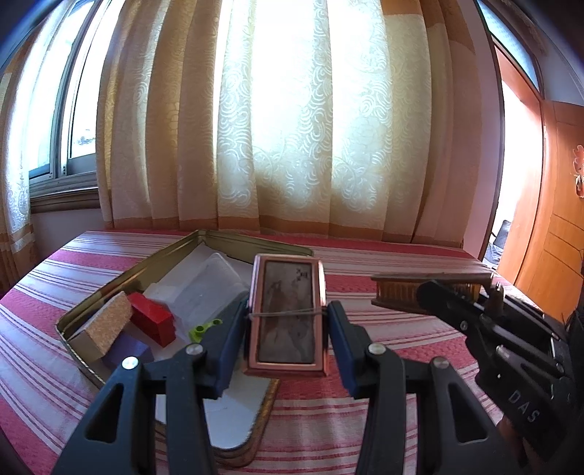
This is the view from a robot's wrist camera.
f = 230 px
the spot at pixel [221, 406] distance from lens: 13.6 cm
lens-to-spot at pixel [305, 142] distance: 41.7 cm
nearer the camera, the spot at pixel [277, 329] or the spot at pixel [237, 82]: the spot at pixel [277, 329]
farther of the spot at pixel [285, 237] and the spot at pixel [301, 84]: the spot at pixel [285, 237]
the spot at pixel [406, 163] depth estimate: 47.2 cm
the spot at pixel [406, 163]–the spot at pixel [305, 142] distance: 27.1 cm
